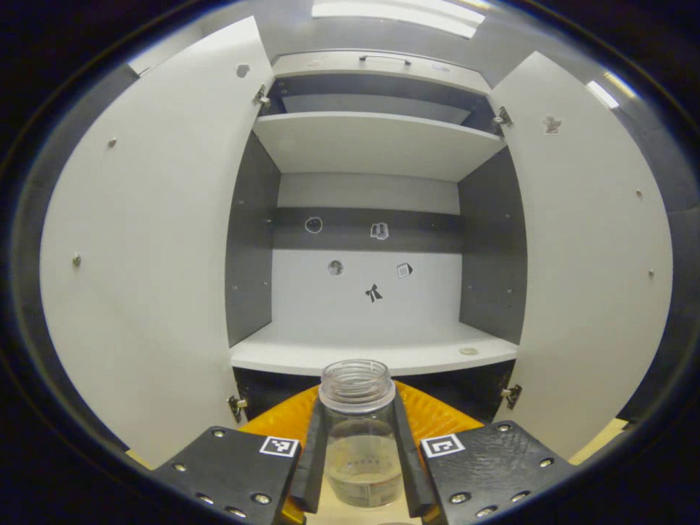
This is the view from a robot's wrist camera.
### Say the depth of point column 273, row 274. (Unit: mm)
535

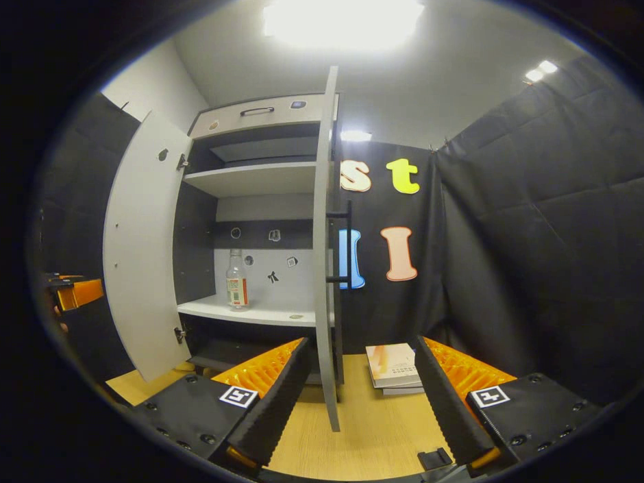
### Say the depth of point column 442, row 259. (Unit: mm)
1020

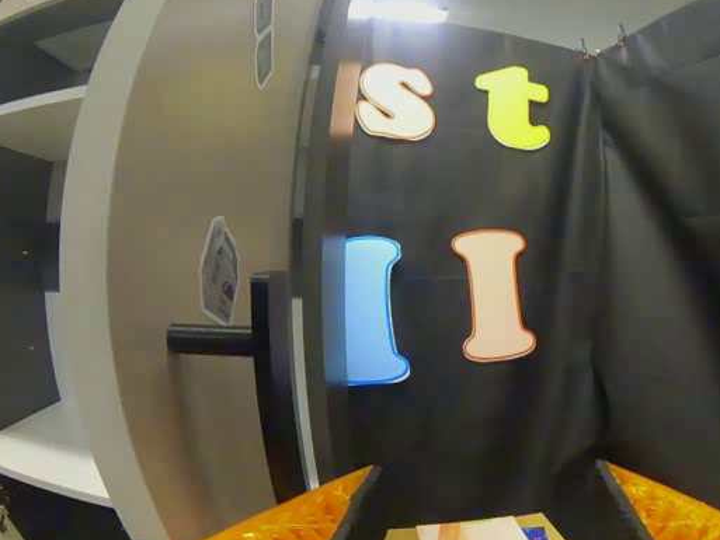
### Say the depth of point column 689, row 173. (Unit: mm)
666

